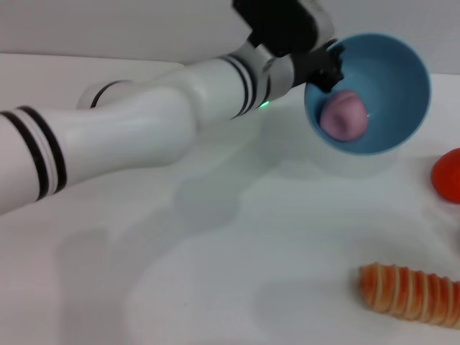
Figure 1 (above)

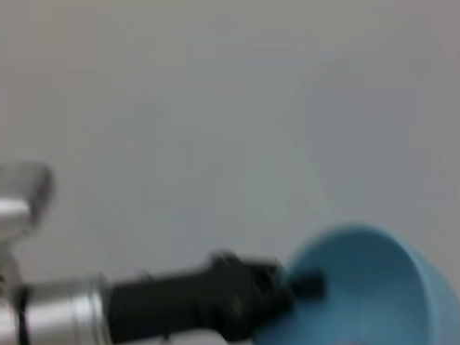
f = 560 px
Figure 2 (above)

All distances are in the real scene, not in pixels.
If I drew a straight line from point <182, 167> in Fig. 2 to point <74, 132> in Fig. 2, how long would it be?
16.3 cm
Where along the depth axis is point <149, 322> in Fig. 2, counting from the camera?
39.5 cm
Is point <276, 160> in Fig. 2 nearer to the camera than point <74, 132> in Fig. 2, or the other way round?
Point <276, 160> in Fig. 2
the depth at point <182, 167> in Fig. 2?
67.8 cm
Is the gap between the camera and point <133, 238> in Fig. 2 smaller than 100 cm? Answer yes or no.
Yes
